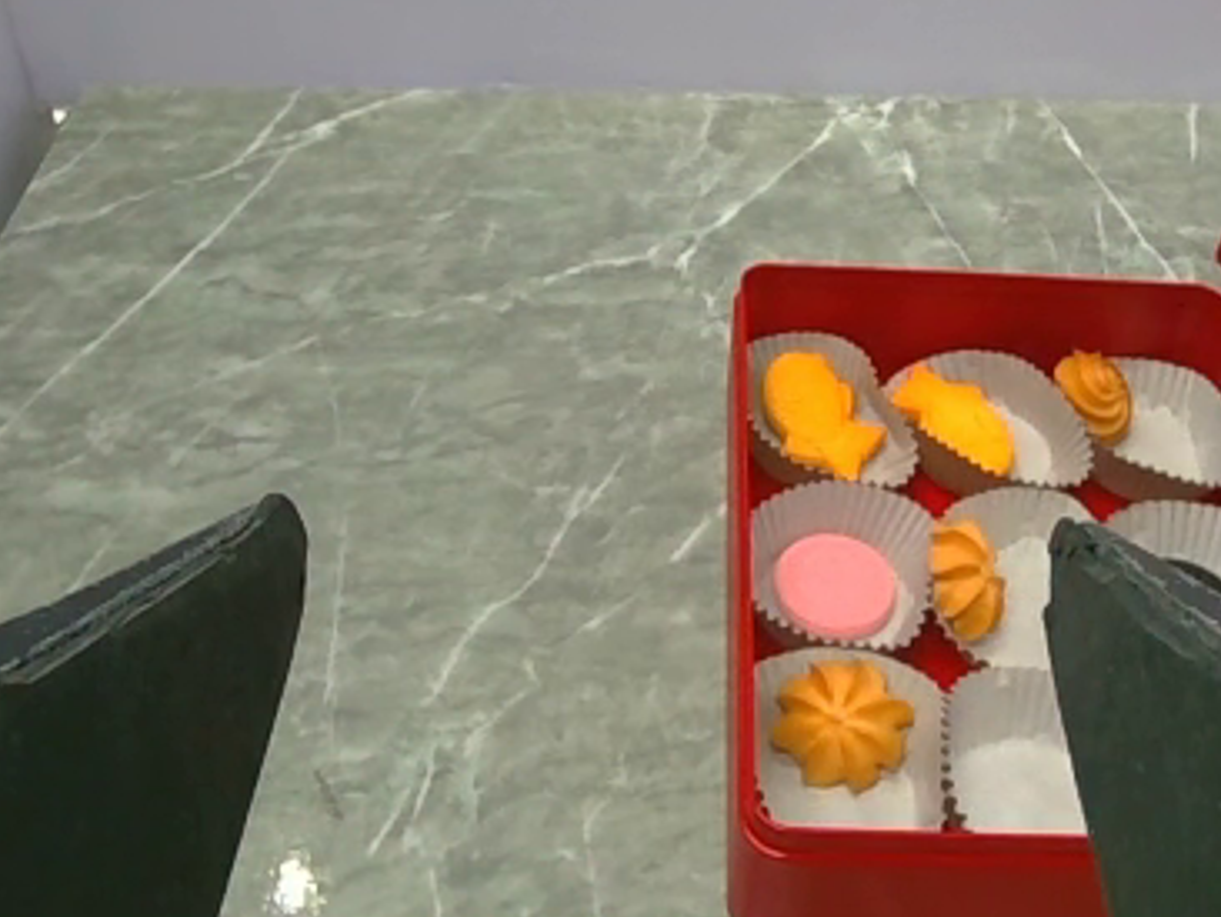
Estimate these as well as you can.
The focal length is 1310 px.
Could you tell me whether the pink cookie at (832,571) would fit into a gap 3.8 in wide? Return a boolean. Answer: true
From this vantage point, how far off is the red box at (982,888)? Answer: It's roughly 35.9 cm from the lens.
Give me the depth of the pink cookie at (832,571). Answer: Maybe 47.7 cm.
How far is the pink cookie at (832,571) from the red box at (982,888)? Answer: About 14.2 cm.
